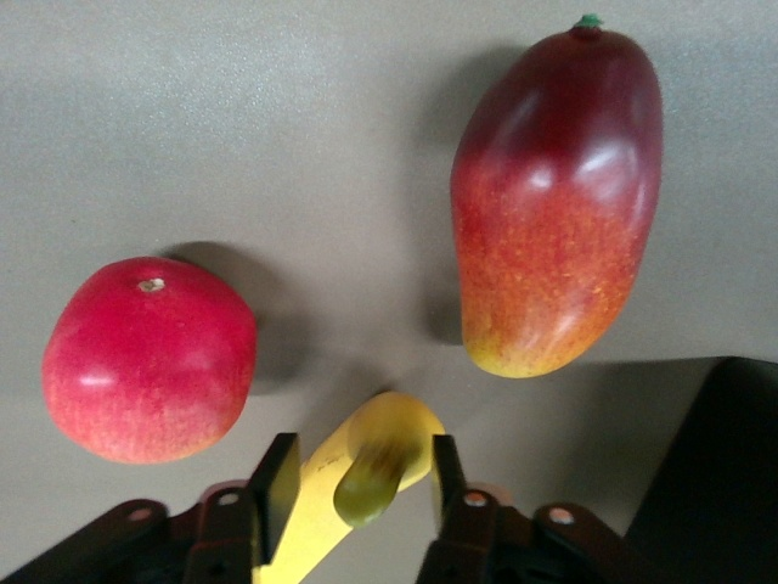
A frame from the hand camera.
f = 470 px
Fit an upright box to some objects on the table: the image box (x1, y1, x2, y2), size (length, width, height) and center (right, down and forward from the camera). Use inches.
- red apple: [451, 17, 663, 377], [4.4, 2.4, 2.2], [2.1, -1.1, 6.6] in
- red apple: [43, 257, 256, 464], [2.5, 2.4, 2.9], [-3.3, 0.8, 7.3] in

